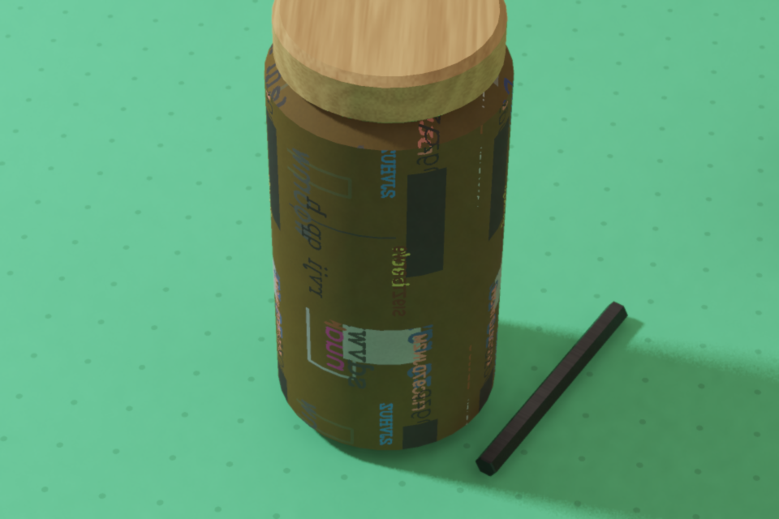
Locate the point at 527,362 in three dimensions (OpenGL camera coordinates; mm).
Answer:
(42, -31, -619)

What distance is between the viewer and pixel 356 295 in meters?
0.54

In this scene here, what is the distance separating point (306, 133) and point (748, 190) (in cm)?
21.6

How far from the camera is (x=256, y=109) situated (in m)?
0.70

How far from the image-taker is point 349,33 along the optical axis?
1.663ft

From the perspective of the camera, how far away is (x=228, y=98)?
70.8 cm

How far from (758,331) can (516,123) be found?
0.12m

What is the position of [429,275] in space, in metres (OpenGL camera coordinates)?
(0.011, -0.004, -0.539)

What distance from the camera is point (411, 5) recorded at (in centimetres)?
51.5

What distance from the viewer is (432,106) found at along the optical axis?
502 mm

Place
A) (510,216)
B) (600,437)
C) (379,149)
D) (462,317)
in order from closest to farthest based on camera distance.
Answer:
(379,149) → (462,317) → (600,437) → (510,216)

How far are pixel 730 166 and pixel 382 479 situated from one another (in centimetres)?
18.0

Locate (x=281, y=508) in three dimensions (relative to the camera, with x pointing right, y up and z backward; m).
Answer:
(-0.031, -0.071, -0.578)

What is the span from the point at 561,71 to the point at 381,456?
189 millimetres

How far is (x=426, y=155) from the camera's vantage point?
50.8cm

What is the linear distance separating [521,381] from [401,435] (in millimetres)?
50

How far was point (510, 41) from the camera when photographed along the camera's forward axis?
2.402ft

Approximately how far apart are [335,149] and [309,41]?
2.8cm

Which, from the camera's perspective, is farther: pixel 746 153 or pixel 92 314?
pixel 746 153

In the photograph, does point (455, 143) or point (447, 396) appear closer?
point (455, 143)

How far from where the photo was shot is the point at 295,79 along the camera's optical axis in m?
0.51

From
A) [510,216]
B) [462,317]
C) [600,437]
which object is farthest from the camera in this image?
[510,216]
